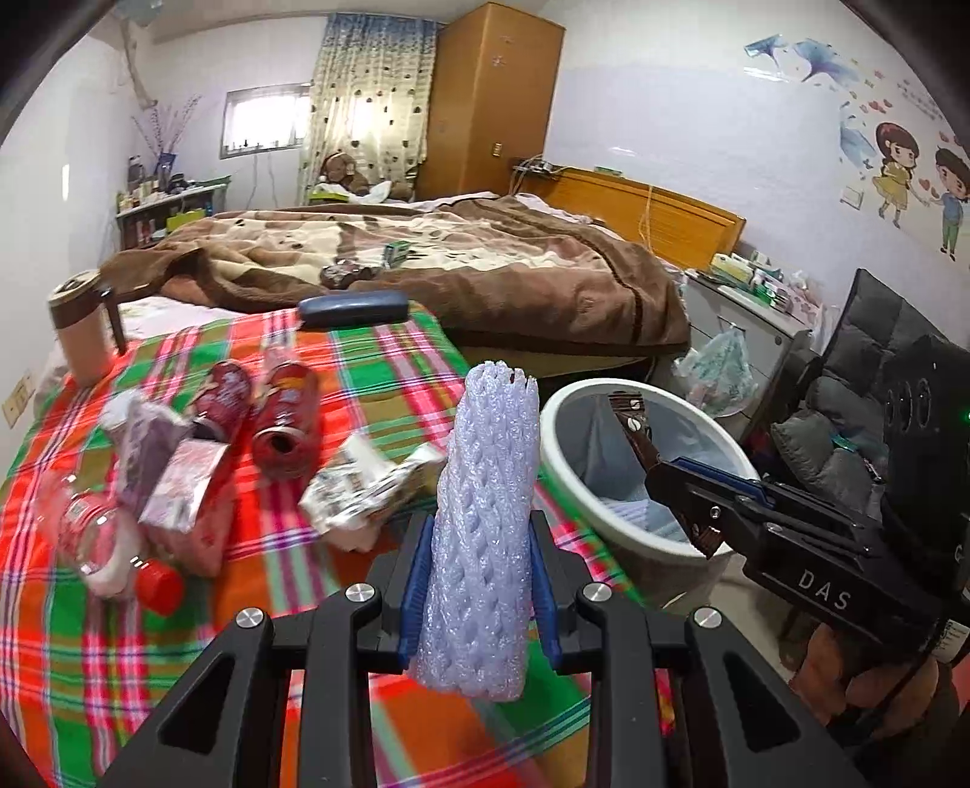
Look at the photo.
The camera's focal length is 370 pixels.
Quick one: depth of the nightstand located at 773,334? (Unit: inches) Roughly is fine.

30

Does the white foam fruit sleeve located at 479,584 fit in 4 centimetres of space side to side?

Yes.

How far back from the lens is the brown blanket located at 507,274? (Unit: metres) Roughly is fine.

0.81

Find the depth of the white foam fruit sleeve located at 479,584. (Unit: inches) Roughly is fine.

3

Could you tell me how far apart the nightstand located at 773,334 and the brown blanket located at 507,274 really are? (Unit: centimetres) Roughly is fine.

74

